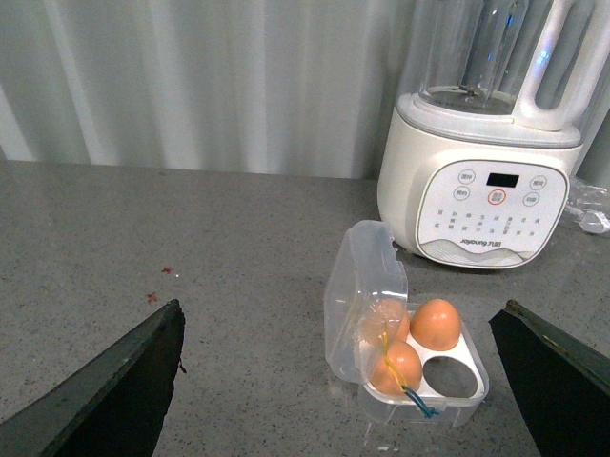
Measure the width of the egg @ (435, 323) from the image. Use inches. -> 1.6 in
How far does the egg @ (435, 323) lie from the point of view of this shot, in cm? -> 32.1 cm
